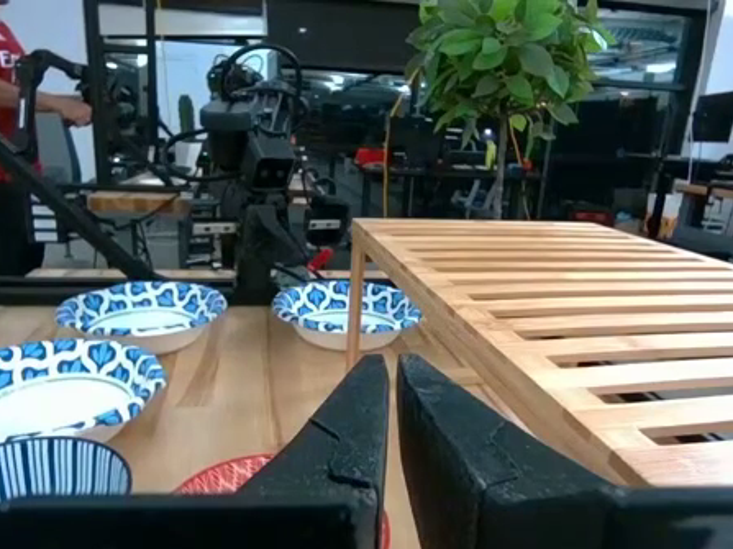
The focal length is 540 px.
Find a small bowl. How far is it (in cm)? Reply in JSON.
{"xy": [158, 313], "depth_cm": 67.8}
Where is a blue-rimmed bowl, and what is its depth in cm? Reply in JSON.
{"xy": [54, 387], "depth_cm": 48.3}
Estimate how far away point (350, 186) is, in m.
4.758
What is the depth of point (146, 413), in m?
0.468
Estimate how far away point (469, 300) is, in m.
0.269
